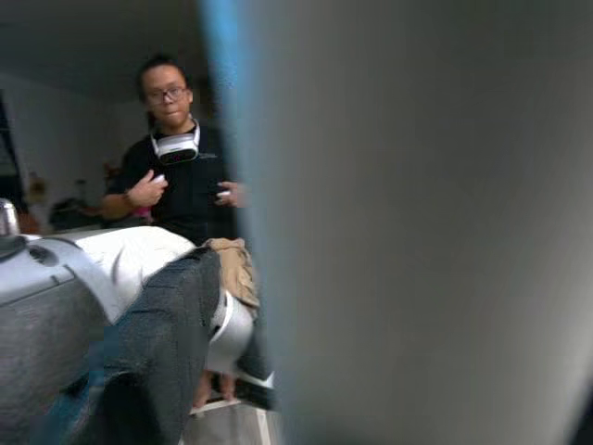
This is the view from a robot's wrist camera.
> So how far away from us is the surface at (165, 309) in this picture?
7.3 cm
> Given the surface at (147, 418) and the surface at (456, 45), return the one farther from the camera.
the surface at (147, 418)
> I want to know how far the surface at (176, 391) is from the surface at (147, 418).
0.7 cm
> How far back from the lens is the surface at (176, 391)?
6.8 cm
